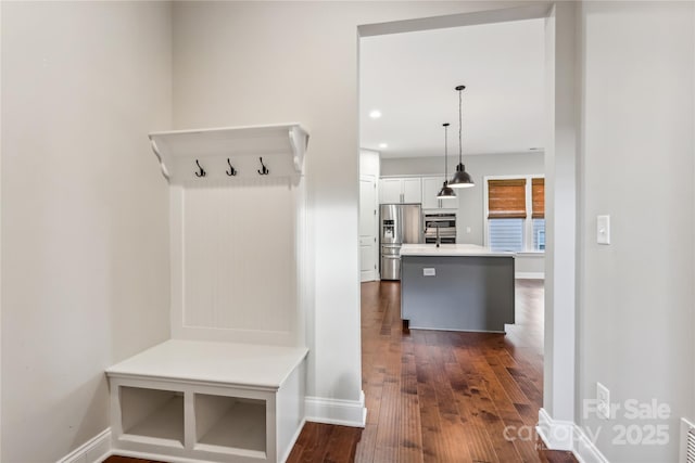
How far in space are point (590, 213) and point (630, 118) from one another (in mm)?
452

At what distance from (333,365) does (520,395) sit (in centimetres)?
138

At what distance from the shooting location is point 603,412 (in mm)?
1474

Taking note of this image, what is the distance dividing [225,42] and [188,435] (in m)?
2.26

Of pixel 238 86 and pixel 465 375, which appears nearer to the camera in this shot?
pixel 238 86

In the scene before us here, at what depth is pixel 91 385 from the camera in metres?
1.59

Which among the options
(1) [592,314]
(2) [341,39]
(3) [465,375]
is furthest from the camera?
(3) [465,375]

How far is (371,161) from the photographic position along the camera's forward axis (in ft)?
22.9

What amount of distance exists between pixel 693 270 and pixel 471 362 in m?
2.11

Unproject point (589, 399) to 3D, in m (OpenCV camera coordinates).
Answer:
(1.17, 0.82, 1.59)

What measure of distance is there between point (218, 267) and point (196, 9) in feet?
5.49

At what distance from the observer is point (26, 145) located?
131 centimetres

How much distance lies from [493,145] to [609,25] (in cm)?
560

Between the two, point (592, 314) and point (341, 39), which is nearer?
point (592, 314)

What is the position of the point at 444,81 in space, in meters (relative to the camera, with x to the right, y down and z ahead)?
(1.08, -1.66, 3.63)

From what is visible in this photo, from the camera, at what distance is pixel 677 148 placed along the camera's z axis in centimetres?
109

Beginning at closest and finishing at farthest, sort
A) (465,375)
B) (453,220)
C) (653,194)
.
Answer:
(653,194)
(465,375)
(453,220)

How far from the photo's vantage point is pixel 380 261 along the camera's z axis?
7.43 meters

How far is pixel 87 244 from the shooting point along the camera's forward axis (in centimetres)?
156

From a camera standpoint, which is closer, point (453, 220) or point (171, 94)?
point (171, 94)

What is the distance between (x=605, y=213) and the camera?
4.78ft

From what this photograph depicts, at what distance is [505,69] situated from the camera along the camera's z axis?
3377mm

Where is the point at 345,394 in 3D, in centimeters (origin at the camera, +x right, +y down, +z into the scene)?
(-1, 97, 195)
